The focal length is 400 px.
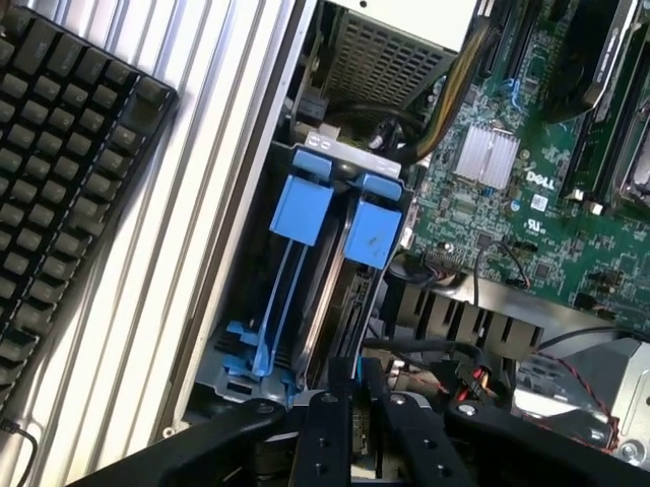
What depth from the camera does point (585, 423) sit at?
20.4cm

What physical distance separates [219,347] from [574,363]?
26.4 cm

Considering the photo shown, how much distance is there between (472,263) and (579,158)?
123 millimetres

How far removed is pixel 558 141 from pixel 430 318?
0.668 feet

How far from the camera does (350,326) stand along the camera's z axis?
189 millimetres

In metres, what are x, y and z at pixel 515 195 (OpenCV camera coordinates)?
(0.157, -0.044, 0.328)

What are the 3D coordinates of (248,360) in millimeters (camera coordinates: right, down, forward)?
(-40, 60, 212)

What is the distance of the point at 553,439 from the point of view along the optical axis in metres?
0.086

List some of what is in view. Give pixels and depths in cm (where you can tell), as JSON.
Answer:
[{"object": "disk", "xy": [370, 233], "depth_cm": 18.1}, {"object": "cables", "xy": [450, 97]}]

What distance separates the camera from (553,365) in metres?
0.330

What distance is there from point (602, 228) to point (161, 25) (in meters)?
0.406

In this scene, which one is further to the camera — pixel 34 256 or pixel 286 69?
pixel 34 256

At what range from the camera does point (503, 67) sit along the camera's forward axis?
325 mm

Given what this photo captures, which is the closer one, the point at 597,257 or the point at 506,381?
the point at 506,381

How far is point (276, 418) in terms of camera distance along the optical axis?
9.8 centimetres

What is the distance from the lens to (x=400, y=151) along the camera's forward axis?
250mm

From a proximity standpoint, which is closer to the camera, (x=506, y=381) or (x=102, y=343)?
(x=506, y=381)

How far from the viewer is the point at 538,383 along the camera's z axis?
301mm
